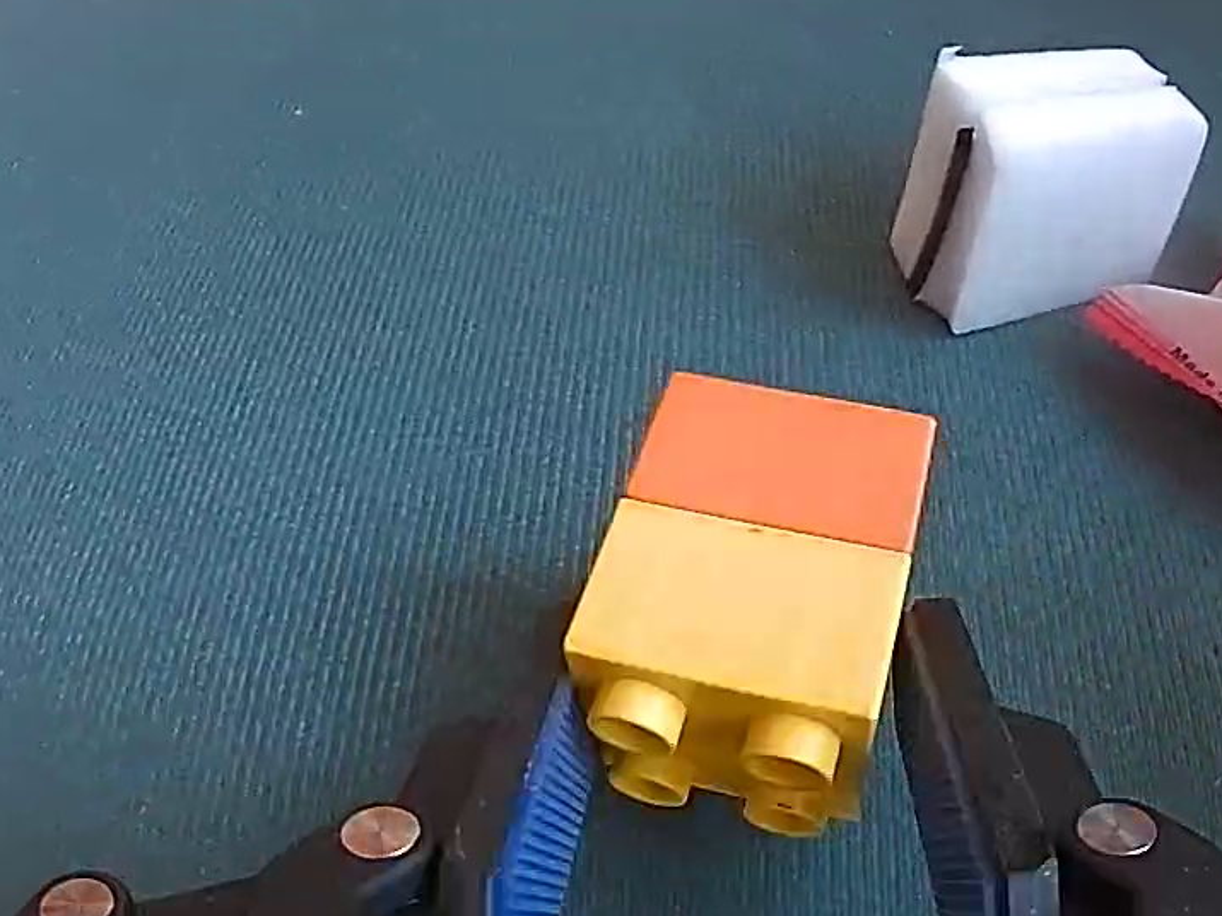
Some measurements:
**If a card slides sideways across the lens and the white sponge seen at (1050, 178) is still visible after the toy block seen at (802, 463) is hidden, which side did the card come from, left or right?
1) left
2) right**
1) left

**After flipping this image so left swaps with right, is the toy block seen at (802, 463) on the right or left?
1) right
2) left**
2) left

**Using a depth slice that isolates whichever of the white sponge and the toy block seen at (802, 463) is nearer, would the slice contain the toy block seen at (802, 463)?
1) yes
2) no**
1) yes

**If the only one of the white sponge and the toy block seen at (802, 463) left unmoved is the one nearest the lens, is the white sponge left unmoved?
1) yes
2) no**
2) no

